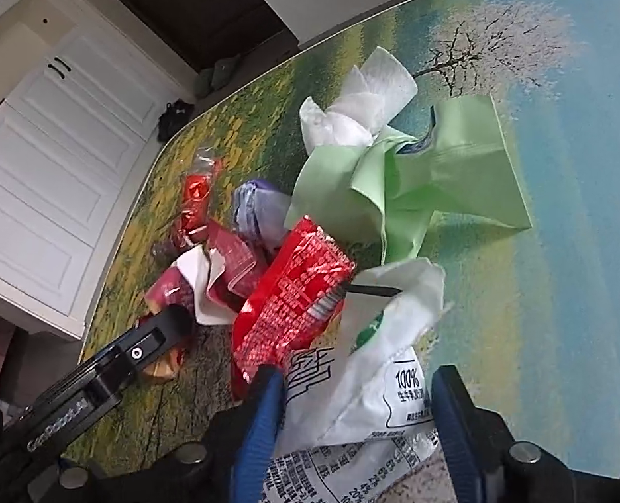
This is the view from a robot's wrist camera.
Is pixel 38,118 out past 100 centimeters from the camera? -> Yes.
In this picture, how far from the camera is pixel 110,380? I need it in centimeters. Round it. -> 15 centimeters.
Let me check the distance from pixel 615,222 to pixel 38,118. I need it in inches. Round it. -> 87 inches.
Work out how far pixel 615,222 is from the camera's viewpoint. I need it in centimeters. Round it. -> 11 centimeters.
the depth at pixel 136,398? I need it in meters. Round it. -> 0.25 meters.
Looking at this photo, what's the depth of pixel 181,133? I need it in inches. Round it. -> 18 inches.
